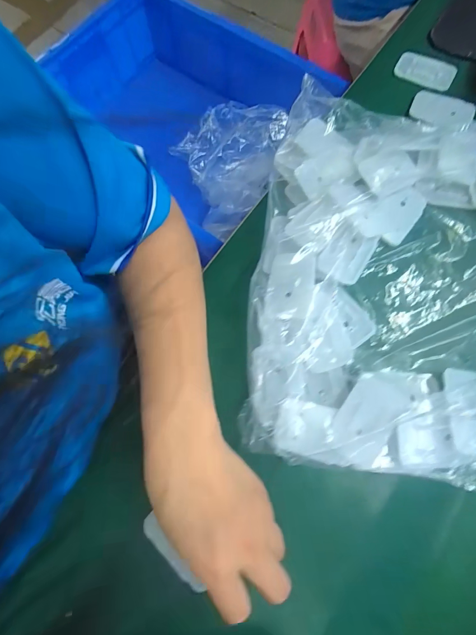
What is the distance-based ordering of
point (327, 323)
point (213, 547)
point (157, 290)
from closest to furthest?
point (213, 547)
point (157, 290)
point (327, 323)

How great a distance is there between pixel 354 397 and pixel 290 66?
625 mm

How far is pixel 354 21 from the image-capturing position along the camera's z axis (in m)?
0.62

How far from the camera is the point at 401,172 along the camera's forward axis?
335 mm

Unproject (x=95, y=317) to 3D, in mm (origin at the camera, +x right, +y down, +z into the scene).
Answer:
(-100, 0, 224)

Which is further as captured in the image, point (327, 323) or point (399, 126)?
point (399, 126)

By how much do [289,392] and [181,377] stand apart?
0.09 metres

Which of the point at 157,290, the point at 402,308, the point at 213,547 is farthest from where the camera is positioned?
the point at 402,308

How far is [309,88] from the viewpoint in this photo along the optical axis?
348 mm

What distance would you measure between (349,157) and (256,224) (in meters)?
0.12

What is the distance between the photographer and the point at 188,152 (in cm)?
65.6

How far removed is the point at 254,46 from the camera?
591 mm

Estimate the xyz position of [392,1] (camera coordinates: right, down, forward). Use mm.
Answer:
(278, -569, 573)

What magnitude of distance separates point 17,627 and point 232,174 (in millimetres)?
620

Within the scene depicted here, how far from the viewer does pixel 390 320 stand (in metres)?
0.31

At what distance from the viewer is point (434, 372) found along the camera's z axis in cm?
28.9

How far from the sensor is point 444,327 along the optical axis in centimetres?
29.4

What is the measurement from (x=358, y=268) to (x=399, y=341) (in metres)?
0.08

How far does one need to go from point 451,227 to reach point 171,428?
338mm

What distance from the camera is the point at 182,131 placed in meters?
0.70

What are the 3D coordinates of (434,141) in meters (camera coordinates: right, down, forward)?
(0.213, -0.191, 0.345)

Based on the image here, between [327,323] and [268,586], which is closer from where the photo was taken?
[268,586]
